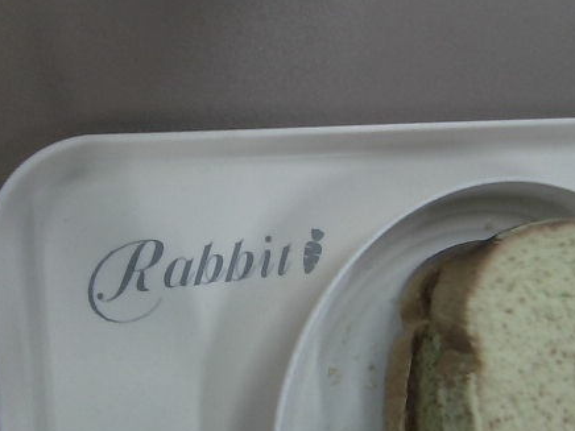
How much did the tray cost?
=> I can't tell the tray's price from a photo.
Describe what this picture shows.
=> A pale tray printed with the word "Rabbit" and a small carrot sits on a grey surface, with slices of bread in a round area at the right.
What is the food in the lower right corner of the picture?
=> Sliced bread, perhaps a sandwich
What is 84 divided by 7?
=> 84 divided by 7 is 12.
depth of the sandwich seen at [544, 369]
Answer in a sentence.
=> Its depth is about 21.2 cm.
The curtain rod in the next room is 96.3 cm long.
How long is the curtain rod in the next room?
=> 96.3 cm
